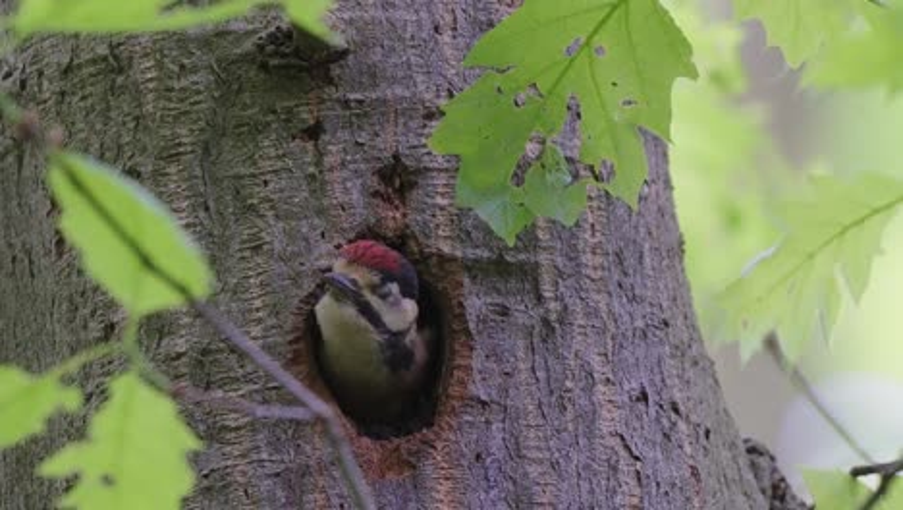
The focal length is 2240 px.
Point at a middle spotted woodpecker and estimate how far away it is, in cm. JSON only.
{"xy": [373, 335], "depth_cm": 74.6}
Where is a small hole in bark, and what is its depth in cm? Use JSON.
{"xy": [433, 373], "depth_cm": 74.4}
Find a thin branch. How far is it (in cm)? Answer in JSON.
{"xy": [240, 404], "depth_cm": 55.6}
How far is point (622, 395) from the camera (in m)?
0.693
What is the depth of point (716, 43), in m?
1.033
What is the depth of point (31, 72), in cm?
71.3
